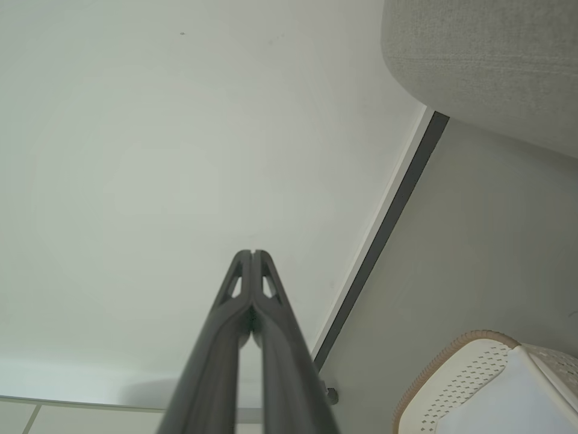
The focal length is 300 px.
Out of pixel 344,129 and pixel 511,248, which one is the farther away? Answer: pixel 344,129
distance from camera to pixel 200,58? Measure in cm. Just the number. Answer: 57.2
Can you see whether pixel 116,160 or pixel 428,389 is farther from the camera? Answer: pixel 116,160
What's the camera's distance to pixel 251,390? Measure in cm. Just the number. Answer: 105.7
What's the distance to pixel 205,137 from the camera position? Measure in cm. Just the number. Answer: 64.1
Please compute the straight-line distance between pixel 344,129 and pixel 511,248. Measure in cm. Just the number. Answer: 39.1
